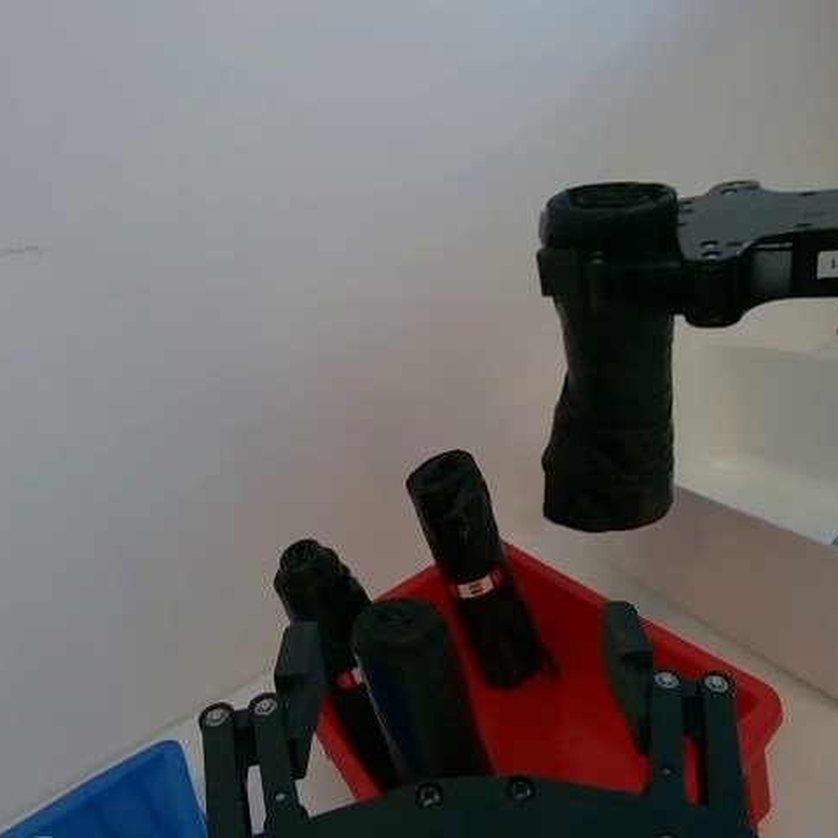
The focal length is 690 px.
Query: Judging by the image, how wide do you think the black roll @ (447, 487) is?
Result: 4.0 cm.
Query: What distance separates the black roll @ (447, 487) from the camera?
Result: 39.2 cm.
